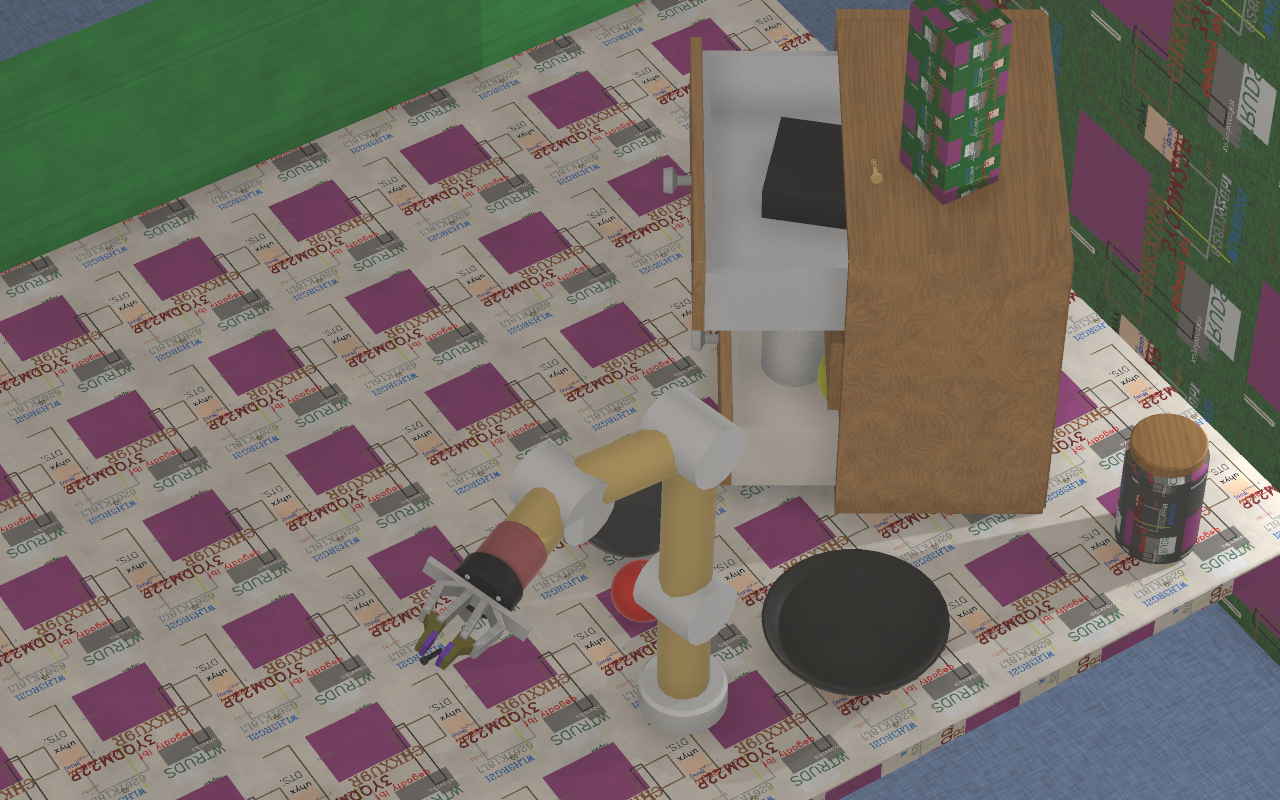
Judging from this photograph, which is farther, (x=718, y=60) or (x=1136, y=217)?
(x=1136, y=217)

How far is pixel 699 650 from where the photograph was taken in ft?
12.649

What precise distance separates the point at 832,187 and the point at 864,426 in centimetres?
24.4

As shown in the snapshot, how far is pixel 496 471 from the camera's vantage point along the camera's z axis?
4157 millimetres

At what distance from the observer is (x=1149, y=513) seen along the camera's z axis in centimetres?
401.3

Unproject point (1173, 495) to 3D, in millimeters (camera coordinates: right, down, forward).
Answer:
(533, 95, 3989)

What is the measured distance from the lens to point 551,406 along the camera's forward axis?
4.221 m

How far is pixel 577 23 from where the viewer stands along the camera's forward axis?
4631 millimetres

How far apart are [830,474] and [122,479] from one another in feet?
2.410

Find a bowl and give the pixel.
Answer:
(855, 621)

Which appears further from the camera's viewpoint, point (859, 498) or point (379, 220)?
point (379, 220)

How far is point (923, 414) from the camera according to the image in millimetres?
4010

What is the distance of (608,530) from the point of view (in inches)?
161.24

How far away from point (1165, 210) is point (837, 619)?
0.898 metres

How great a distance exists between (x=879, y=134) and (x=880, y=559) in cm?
42.7

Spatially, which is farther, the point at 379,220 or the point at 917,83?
the point at 379,220

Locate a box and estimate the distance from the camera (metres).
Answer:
[955, 95], 3.814 metres

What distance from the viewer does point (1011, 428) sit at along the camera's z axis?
4.025 meters

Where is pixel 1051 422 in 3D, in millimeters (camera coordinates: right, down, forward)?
(414, 23, 4019)
